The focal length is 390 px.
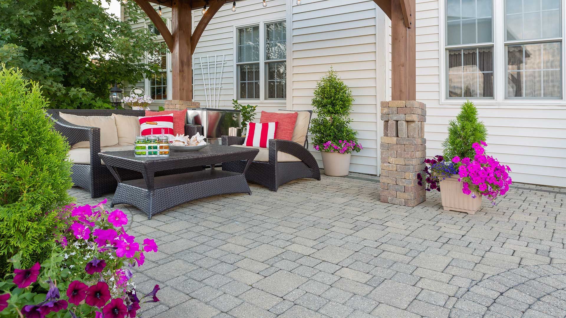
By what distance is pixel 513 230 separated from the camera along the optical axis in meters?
3.12

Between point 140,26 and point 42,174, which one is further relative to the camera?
point 140,26

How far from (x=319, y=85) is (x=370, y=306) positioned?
4501 millimetres

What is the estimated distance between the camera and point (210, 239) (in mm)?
2895

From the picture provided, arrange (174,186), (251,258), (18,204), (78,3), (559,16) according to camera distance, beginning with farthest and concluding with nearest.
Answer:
(78,3) > (559,16) > (174,186) > (251,258) > (18,204)

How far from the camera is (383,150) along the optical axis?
4.13 meters

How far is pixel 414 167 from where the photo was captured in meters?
3.95

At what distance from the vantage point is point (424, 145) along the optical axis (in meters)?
4.17

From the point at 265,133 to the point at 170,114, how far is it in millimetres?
1312

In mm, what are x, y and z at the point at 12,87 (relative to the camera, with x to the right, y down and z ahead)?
(-870, -229, 1256)

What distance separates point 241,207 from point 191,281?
1780mm

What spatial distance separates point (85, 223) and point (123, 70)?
8588 millimetres

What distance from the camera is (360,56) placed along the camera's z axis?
587cm

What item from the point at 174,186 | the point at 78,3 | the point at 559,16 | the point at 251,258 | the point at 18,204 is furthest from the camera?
the point at 78,3

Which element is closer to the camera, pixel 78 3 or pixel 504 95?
pixel 504 95

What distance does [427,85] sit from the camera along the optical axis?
18.1 feet

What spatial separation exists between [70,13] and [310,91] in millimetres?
5347

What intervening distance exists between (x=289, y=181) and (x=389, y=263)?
109 inches

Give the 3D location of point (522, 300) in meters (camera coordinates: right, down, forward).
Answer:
(1.18, 0.70, 1.92)

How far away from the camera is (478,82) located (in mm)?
5242

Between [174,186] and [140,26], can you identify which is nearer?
[174,186]

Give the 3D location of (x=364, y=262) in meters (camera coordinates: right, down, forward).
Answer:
(0.51, 0.65, 2.45)

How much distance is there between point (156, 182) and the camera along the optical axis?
3842 millimetres
